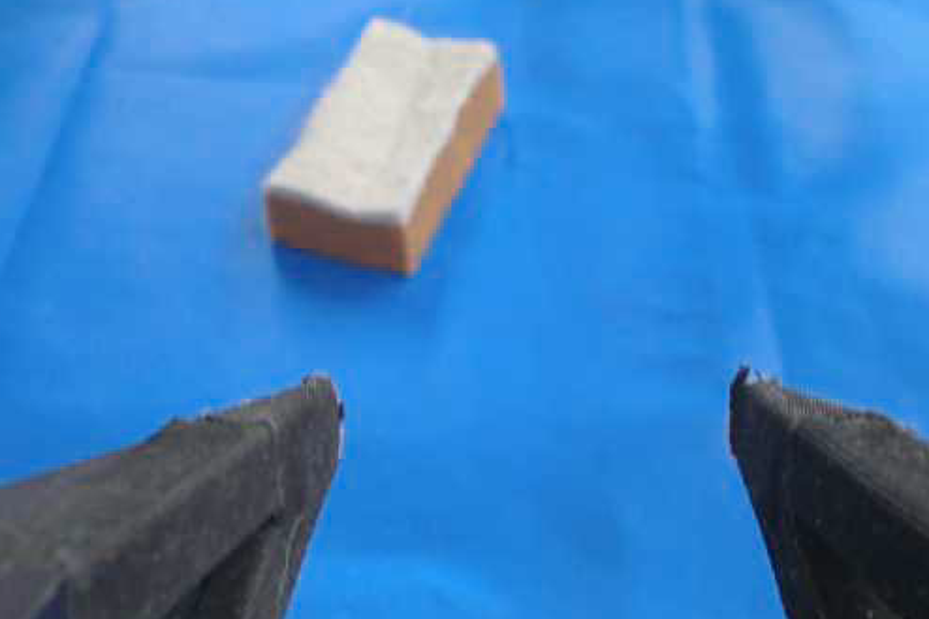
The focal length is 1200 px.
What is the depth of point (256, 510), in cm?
13.3
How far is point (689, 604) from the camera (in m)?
0.354
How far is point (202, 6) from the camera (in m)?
0.548
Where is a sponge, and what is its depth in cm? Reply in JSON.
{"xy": [388, 143], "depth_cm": 44.8}
